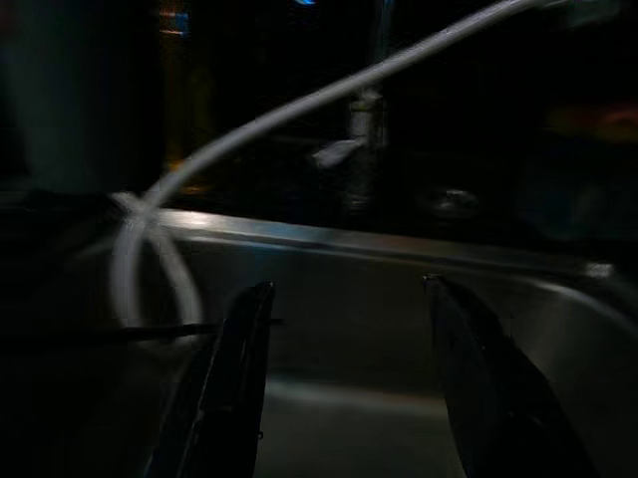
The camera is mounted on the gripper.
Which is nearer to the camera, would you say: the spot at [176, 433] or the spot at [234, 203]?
spot at [176, 433]

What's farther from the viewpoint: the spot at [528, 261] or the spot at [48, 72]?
spot at [528, 261]

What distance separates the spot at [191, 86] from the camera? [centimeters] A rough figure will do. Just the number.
40

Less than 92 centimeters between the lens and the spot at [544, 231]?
yes

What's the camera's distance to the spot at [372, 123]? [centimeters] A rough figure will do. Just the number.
39

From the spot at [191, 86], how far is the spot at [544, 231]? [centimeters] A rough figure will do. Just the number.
40

